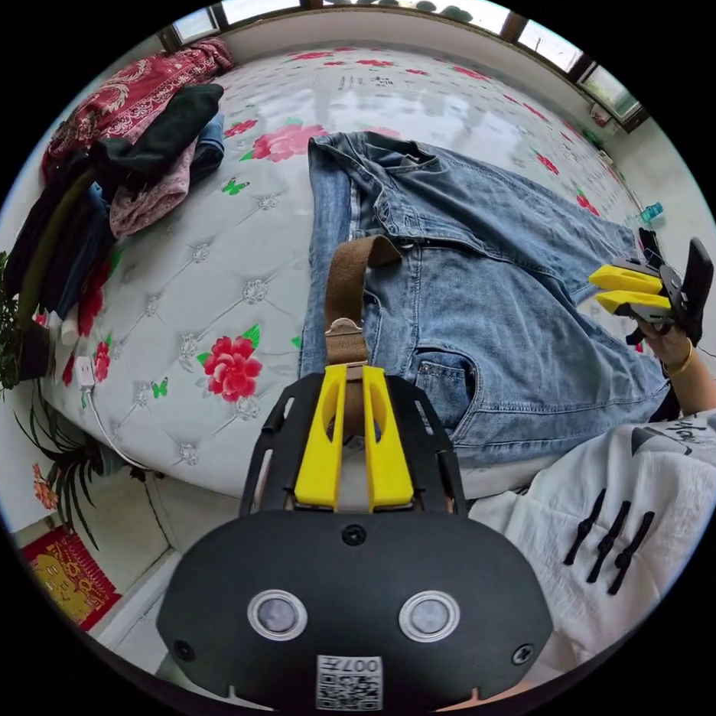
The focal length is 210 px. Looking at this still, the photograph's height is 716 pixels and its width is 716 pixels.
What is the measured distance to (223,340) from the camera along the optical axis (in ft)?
0.785

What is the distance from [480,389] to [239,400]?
269 mm

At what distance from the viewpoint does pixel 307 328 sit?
0.773 feet

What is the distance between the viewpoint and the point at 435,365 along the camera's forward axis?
0.206m

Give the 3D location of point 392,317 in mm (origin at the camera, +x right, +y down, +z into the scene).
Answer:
(35, -42, 216)

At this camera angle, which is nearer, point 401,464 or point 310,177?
point 401,464

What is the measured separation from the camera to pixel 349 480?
8.89 inches

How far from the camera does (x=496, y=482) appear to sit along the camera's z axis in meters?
0.231

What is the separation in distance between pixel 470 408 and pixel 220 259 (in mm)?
361

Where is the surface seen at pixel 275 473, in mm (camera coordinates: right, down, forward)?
(-28, 39, 64)

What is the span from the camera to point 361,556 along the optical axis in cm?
3.9

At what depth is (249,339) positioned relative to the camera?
0.240 m

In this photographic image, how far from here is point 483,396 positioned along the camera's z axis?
7.90 inches

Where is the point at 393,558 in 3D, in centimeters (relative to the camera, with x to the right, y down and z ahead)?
(0.9, 4.9, 3.8)

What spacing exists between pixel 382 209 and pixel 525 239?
22.6cm

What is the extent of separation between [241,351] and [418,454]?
0.777 feet

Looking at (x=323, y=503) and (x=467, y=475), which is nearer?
(x=323, y=503)

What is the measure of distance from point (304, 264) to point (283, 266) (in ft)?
0.090

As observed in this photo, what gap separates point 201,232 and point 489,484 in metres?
0.565

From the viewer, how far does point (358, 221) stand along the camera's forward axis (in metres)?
0.247
